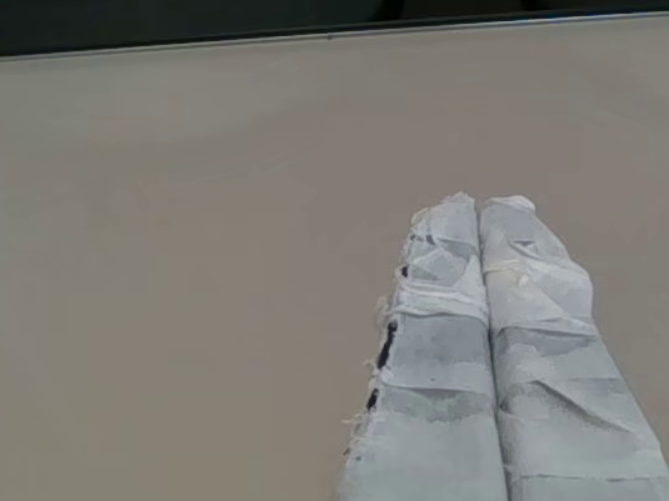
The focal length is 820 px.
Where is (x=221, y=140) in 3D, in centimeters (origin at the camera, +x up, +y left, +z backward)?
(4.6, 4.7, -35.4)

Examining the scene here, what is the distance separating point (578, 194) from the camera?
30.9 centimetres

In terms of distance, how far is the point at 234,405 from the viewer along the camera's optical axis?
0.27 metres

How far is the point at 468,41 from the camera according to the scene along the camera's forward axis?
380 mm

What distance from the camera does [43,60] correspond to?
1.341 feet

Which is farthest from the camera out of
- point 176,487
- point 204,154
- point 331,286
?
point 204,154

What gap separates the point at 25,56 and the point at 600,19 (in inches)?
10.89

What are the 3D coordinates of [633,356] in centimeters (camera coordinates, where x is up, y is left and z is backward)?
(-3.5, -9.7, -25.7)

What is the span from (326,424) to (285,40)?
0.21 metres

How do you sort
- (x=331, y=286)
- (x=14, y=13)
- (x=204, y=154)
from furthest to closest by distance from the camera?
(x=14, y=13), (x=204, y=154), (x=331, y=286)

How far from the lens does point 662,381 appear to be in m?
0.25

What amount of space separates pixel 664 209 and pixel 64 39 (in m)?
0.29

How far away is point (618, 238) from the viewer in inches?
11.51

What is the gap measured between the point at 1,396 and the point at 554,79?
0.25 metres

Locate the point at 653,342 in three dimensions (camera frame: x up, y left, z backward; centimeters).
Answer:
(-3.1, -10.6, -26.1)

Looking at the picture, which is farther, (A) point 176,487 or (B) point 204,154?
(B) point 204,154

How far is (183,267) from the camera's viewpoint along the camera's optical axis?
309mm

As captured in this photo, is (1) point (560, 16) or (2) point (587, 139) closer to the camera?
(2) point (587, 139)

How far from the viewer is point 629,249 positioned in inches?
11.34

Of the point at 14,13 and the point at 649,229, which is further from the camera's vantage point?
the point at 14,13

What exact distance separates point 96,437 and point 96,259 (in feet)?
0.26

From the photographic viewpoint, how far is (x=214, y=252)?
12.27 inches

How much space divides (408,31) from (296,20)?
5.6cm
